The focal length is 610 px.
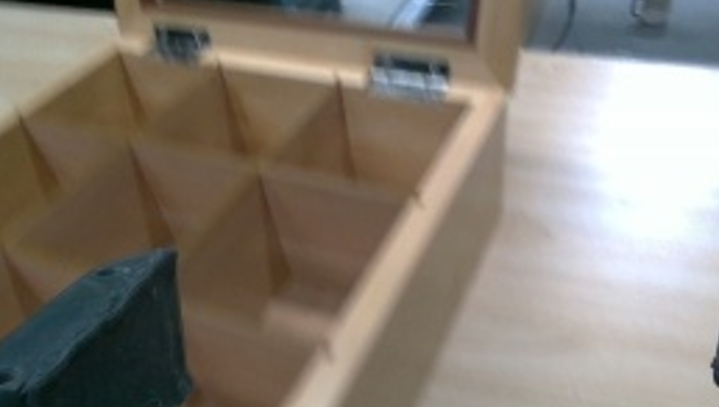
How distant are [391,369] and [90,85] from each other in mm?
236

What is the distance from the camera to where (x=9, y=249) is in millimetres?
227

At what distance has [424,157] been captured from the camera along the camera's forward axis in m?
0.290

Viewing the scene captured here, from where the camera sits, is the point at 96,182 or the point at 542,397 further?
the point at 96,182

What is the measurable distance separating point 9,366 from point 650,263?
0.274 m

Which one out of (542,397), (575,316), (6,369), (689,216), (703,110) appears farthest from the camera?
(703,110)

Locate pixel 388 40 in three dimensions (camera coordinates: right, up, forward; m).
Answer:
(0.014, 0.075, 0.284)

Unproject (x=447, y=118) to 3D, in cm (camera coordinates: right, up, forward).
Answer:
(4.0, 3.8, 27.5)

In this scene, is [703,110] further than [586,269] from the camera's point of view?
Yes

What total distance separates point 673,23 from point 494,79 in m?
1.787

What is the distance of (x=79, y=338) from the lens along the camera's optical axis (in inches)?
2.69

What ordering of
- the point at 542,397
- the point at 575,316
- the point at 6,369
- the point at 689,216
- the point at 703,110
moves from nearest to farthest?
1. the point at 6,369
2. the point at 542,397
3. the point at 575,316
4. the point at 689,216
5. the point at 703,110

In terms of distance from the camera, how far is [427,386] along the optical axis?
0.244 m

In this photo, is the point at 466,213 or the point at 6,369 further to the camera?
the point at 466,213

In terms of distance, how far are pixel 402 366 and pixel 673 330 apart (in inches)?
4.80

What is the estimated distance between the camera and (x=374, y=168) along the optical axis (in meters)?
0.309

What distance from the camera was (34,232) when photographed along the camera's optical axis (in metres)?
0.239

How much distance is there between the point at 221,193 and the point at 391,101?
0.087m

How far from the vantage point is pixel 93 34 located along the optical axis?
55.3 cm

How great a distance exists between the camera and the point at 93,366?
0.229 feet

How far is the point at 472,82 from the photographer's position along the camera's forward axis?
0.273 metres

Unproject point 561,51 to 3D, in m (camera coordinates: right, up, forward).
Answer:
(0.576, 0.431, 1.708)

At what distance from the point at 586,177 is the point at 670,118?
77 millimetres
